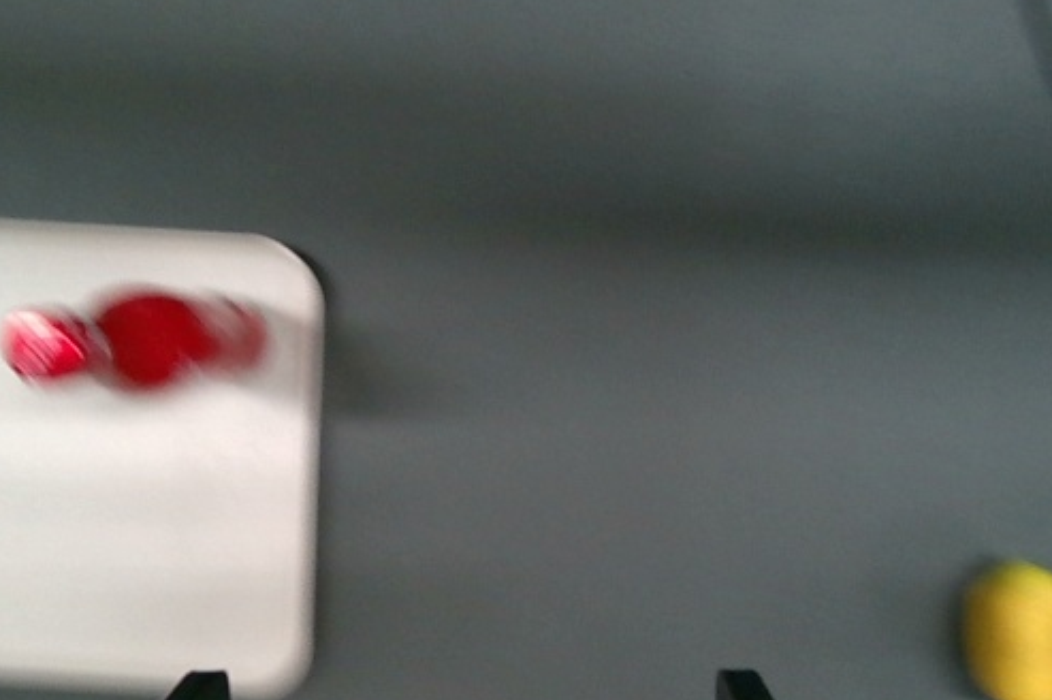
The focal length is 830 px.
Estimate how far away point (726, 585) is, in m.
0.490
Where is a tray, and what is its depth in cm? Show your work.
Pixel: (37, 555)
Edges: (54, 686), (80, 225)
Apparent size = sqrt((80 - 54)^2 + (686 - 225)^2) = 462 px
True size ≈ 27.6 cm
Distance = focal length * true size / apparent size = 830 * 27.6 / 462 = 49.6 cm
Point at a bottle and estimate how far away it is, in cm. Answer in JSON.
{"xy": [146, 340], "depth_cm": 33.4}
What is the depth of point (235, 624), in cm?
48.9
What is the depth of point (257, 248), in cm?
47.0
